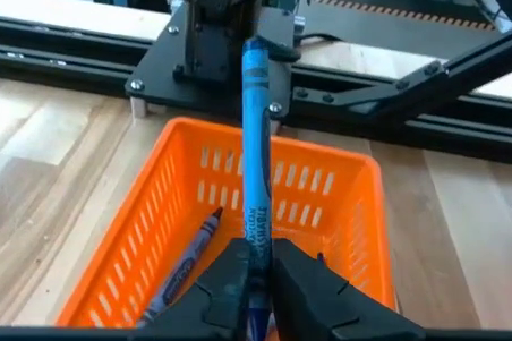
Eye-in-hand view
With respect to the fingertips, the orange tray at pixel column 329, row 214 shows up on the right side of the frame.
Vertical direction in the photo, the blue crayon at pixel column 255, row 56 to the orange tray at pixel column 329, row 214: down.
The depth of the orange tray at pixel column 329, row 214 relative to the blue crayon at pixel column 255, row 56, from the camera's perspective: farther.
